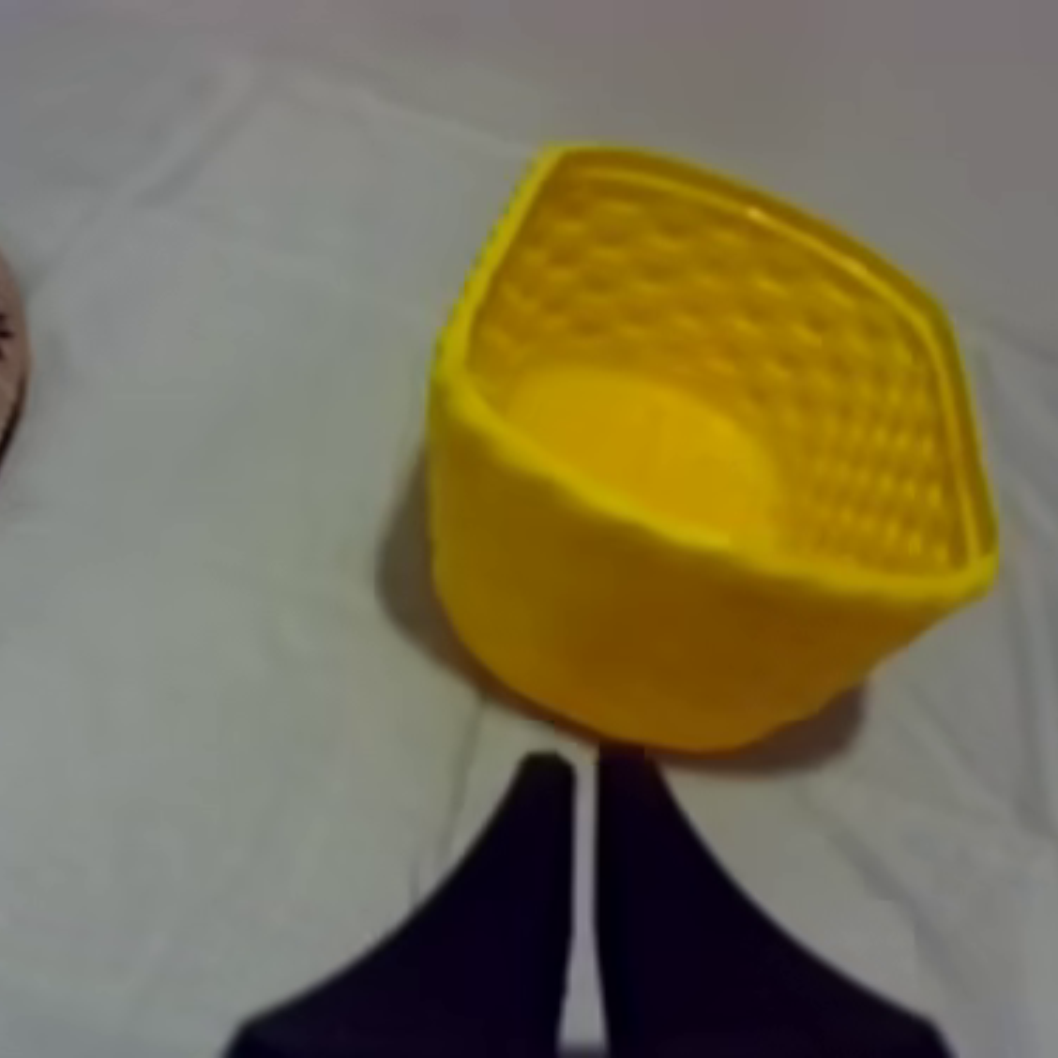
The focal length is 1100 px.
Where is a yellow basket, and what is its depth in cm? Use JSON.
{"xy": [603, 566], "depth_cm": 28.9}
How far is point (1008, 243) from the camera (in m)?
0.638
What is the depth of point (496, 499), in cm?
28.9
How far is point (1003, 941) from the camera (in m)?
0.350
